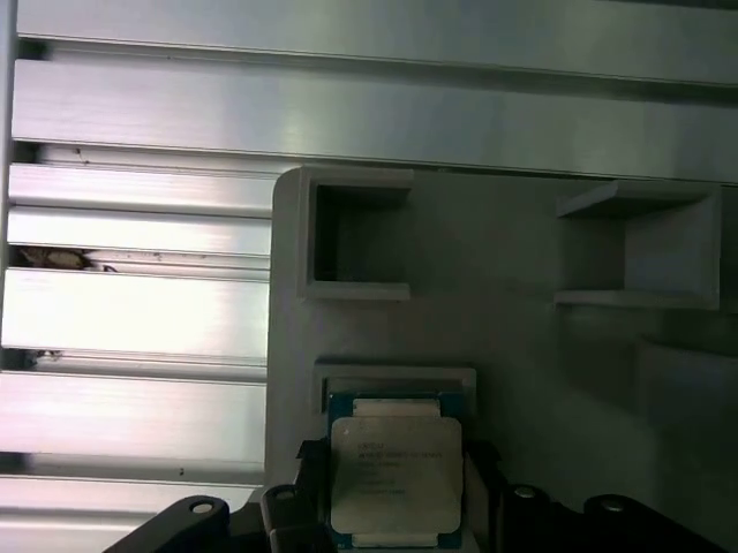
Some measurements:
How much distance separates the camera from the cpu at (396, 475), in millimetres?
Roughly 141 millimetres.
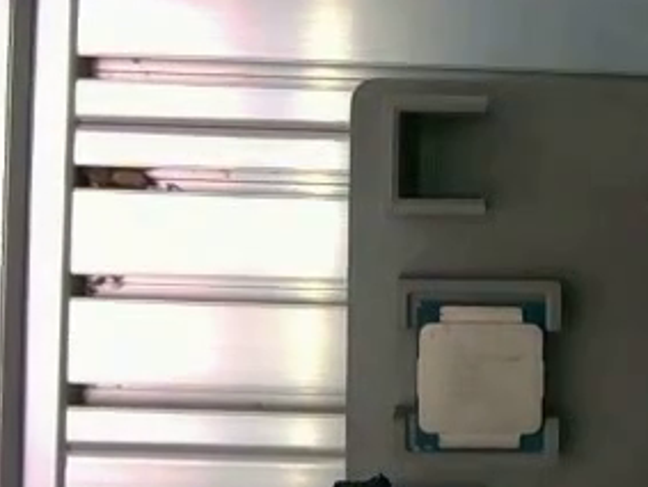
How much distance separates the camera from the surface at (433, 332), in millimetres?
Roughly 312 millimetres.
